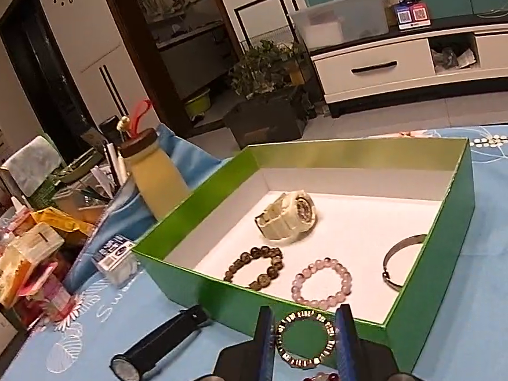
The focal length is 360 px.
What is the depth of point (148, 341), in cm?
29.2
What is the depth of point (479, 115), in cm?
144.7
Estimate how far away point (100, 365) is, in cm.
31.0
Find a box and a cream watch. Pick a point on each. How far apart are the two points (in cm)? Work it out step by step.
Box: at (356, 17), depth ≈ 154.0 cm
Cream watch: at (289, 216), depth ≈ 35.7 cm
Offset in the image plane ≈ 105.2 cm
Depth offset = 154.0 − 35.7 = 118.3 cm
Total distance = √(offset in the image plane² + depth offset²) = √(105.2² + 118.3²) = 158.3 cm
